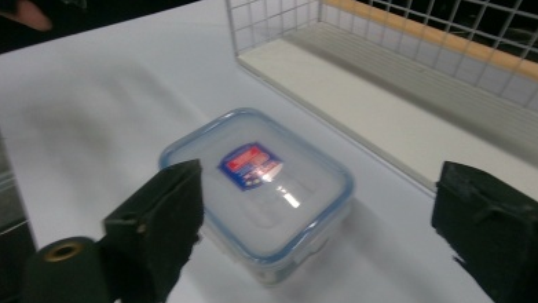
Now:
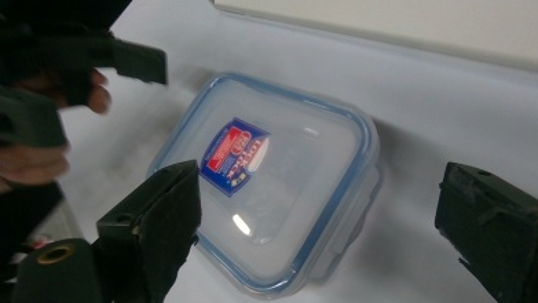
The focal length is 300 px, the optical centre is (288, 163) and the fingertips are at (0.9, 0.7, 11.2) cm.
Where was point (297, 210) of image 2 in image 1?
[293, 214]
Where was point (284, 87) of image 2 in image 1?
[298, 137]
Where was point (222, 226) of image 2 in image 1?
[231, 209]
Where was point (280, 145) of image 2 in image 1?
[289, 171]
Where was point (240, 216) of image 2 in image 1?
[248, 206]
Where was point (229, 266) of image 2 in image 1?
[231, 238]
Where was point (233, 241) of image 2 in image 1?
[239, 221]
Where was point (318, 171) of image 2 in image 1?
[314, 195]
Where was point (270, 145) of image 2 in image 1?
[283, 168]
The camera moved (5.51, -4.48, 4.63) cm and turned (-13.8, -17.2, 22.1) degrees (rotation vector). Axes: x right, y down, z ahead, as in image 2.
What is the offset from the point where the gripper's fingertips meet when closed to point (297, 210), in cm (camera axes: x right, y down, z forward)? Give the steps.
Match in image 1: (293, 214)
Lens distortion: small
Without the rotation = (293, 214) rotated by (13.8, 17.2, -22.1) degrees = (390, 119)
Parallax in x = 390 - 297 = 93 px
Pixels from centre = 390 - 288 = 102 px
Depth = (focal length · move right - pixels from centre · move ahead) / parallax = (300 · 5.51 - 102 · 4.63) / 93 = (1653 - 472.26) / 93 = 1180.74 / 93 = 12.7 cm
Right of the camera = (x - centre x) · depth / focal length = (297 - 288) · 12.7 / 300 = 0.4 cm
Down from the camera = (y - centre y) · depth / focal length = (210 - 163) · 12.7 / 300 = 2.0 cm
Offset = (right, down, depth) - fingertips = (0.4, 2.0, 12.7) - (0.9, 0.7, 11.2) = (-0.5, 1.3, 1.5) cm
Between the fingers? maybe
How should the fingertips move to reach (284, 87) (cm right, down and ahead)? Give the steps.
Match in image 1: (298, 137)
Lens distortion: small
Without the rotation = (298, 137) rotated by (13.8, 17.2, -22.1) degrees = (366, 38)
Parallax in x = 366 - 284 = 82 px
Pixels from centre = 366 - 288 = 78 px
Depth = (focal length · move right - pixels from centre · move ahead) / parallax = (300 · 5.51 - 78 · 4.63) / 82 = (1653 - 361.14) / 82 = 1291.86 / 82 = 15.8 cm
Right of the camera = (x - centre x) · depth / focal length = (284 - 288) · 15.8 / 300 = -0.2 cm
Down from the camera = (y - centre y) · depth / focal length = (87 - 163) · 15.8 / 300 = -4.0 cm
Offset = (right, down, depth) - fingertips = (-0.2, -4.0, 15.8) - (0.9, 0.7, 11.2) = (-1.1, -4.7, 4.6) cm
Between the fingers? no
